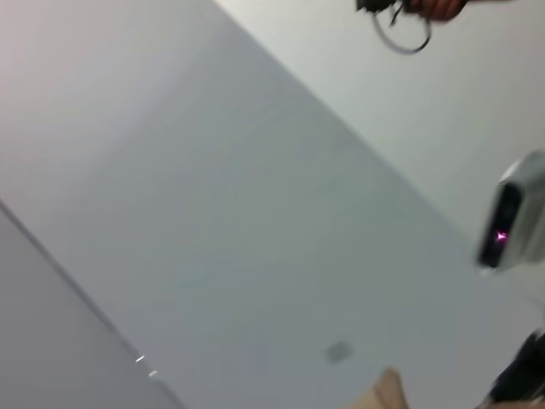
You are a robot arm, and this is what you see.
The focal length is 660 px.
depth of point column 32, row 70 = 35.4 inches
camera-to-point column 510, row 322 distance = 29.0 inches
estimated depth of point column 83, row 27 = 34.8 inches
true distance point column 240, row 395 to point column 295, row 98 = 14.5 inches
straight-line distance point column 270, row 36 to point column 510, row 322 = 17.3 inches
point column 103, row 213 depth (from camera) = 33.9 inches
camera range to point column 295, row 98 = 32.0 inches
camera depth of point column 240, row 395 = 31.5 inches
